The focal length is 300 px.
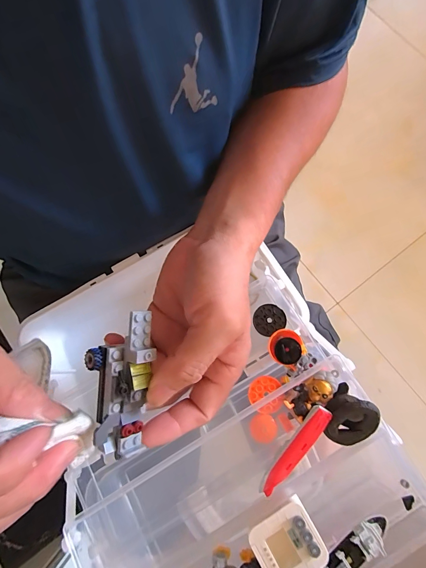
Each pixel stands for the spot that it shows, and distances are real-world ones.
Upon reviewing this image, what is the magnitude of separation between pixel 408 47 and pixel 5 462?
1.410m

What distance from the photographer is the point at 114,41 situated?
0.149 m

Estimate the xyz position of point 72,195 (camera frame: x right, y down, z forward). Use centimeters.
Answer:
(-10.1, -6.4, 21.7)

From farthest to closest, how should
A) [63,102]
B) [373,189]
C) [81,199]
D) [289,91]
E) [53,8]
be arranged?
[373,189] → [289,91] → [81,199] → [63,102] → [53,8]

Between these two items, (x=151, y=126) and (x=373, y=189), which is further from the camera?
(x=373, y=189)

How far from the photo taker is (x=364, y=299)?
830 millimetres

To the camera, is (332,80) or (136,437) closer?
(136,437)

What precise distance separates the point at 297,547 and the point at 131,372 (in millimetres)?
156

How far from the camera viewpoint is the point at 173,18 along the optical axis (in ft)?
0.508

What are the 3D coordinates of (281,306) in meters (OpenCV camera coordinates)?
(0.066, 0.022, 0.290)

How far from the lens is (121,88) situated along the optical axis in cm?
16.8

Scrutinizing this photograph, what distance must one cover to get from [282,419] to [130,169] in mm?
238

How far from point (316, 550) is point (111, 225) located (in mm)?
277

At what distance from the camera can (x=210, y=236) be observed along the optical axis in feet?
0.743

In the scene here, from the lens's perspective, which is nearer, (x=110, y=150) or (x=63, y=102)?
(x=63, y=102)

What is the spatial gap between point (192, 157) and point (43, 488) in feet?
0.772

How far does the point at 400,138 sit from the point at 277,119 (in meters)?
0.954

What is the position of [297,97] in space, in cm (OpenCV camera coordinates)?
(7.4, -16.4, 26.4)

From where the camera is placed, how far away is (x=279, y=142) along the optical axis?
0.258 metres

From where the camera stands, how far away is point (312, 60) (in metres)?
0.257

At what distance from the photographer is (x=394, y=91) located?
0.984 m

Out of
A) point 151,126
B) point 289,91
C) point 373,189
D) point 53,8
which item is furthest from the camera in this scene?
point 373,189

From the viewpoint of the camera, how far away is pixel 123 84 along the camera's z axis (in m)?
0.167
